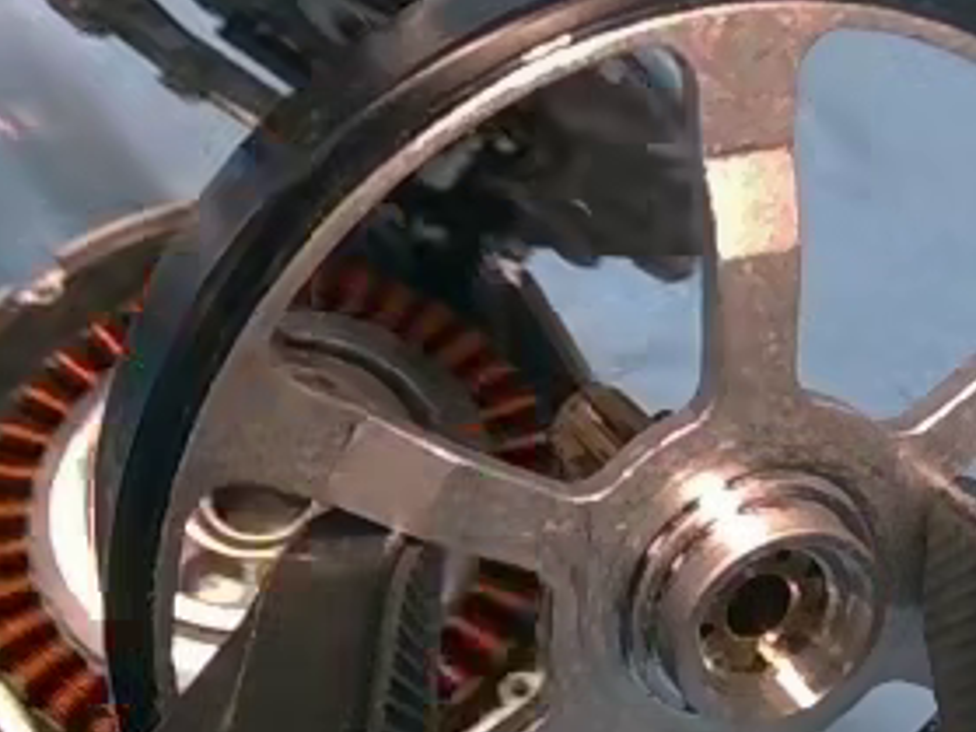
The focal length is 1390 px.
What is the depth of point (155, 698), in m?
0.091
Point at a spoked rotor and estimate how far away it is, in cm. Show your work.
Pixel: (725, 569)
Opposite edges: (293, 105), (912, 682)
Size in pixels = sqrt((912 - 293)^2 + (682 - 105)^2) = 846 px
Physical size: about 5.9 cm
Depth = focal length * physical size / size in pixels = 1390 * 5.9 / 846 = 9.7 cm
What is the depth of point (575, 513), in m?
0.091
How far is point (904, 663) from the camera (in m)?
0.098
